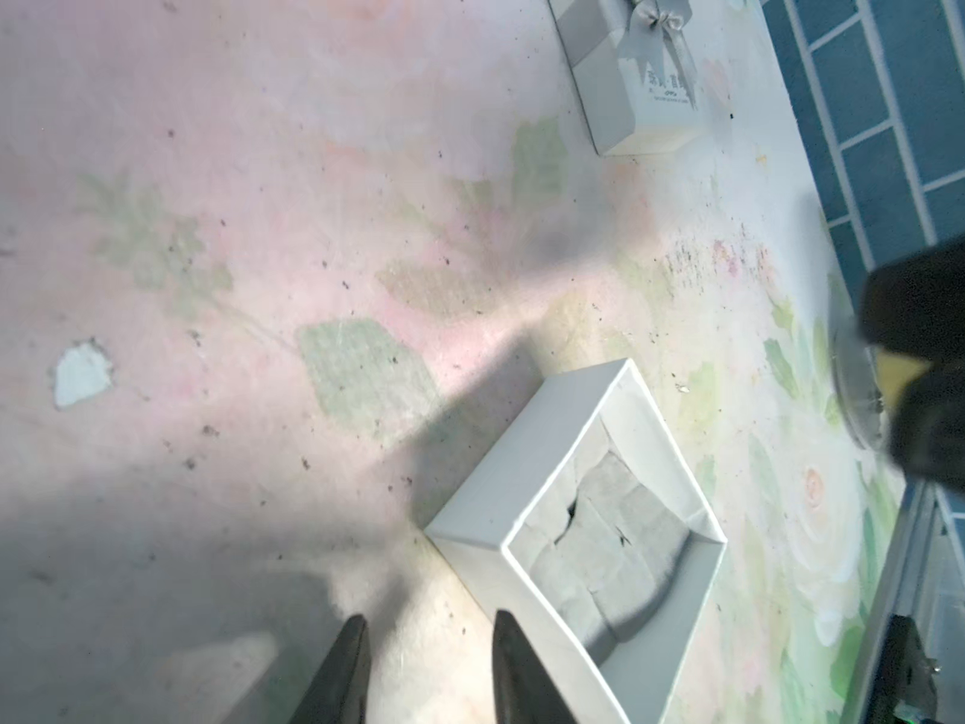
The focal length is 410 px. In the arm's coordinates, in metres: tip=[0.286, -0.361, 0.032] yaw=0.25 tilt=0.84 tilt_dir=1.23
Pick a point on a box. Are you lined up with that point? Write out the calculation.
Box: at (642, 109)
Going straight down, the gripper lands at: (403, 603)
Error right in the image: about 0.101 m
Error up in the image: about 0.171 m
Image right, in the arm's axes = (cos(yaw), sin(yaw)) = (cos(0.25), sin(0.25)) = (0.969, 0.247)
Image up, in the arm's axes = (-sin(yaw), cos(yaw)) = (-0.247, 0.969)
Move = error right * image right + error up * image up = 0.101 * (0.969, 0.247) + 0.171 * (-0.247, 0.969) = (0.056, 0.191) m
New position = tip + move = (0.286, -0.361) + (0.056, 0.191) = (0.342, -0.170) m
Length of the move = sqrt(0.056^2 + 0.191^2) = 0.199 m
Lined up (within 0.02 m)? 0.199 >= 0.02, so no
